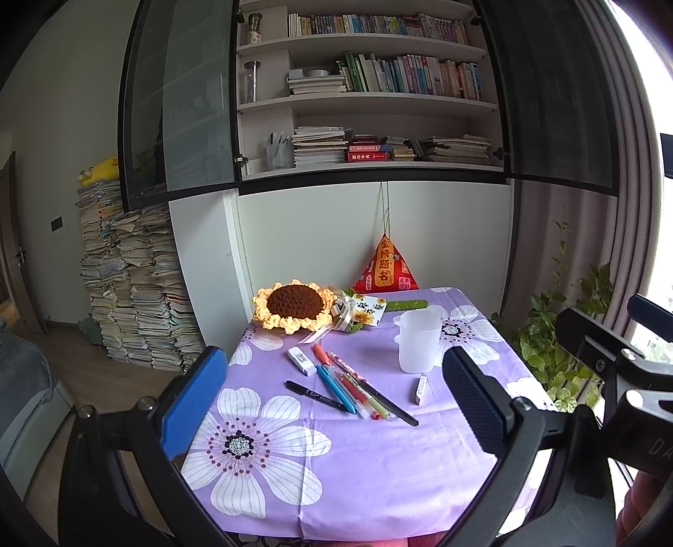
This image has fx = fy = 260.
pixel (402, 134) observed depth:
100.3 cm
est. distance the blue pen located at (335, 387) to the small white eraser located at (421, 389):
13.7 cm
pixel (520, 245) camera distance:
87.7 cm
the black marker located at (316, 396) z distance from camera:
37.9 cm
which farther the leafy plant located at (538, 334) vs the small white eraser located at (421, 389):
the leafy plant
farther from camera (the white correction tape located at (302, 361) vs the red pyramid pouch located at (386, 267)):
the red pyramid pouch
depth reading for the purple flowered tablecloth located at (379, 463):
26.2 cm
